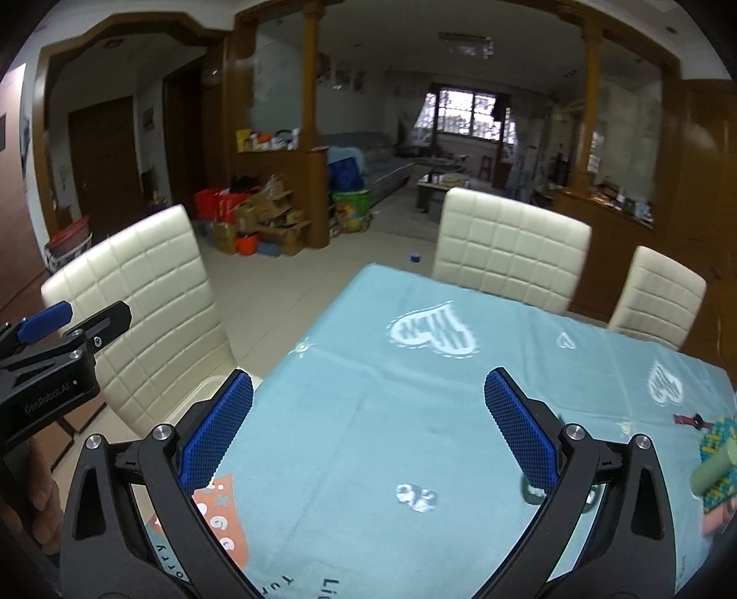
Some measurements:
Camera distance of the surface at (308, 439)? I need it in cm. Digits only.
33.1
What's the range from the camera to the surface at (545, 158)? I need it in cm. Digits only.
372.2
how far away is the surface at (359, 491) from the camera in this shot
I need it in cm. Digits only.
27.6
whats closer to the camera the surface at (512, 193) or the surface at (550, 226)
surface at (550, 226)
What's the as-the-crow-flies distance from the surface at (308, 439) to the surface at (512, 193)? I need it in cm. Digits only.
561.0
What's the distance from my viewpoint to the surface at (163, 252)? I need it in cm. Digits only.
49.3
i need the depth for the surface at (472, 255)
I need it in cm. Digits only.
68.7
